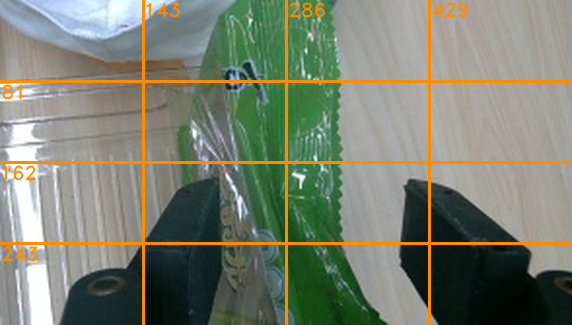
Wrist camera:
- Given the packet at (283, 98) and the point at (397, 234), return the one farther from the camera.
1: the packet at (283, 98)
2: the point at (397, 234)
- 2
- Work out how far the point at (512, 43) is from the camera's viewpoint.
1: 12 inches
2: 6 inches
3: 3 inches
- 1
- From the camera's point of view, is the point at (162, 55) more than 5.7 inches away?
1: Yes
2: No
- 1
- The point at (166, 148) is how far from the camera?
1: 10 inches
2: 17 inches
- 1
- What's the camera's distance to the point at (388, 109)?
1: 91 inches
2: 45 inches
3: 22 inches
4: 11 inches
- 4
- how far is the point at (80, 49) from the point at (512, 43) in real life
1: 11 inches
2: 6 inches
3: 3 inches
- 1
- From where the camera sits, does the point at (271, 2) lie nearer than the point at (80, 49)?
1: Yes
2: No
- 1
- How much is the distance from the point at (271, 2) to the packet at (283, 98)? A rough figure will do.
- 1 inch
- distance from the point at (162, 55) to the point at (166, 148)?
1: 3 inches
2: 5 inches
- 1
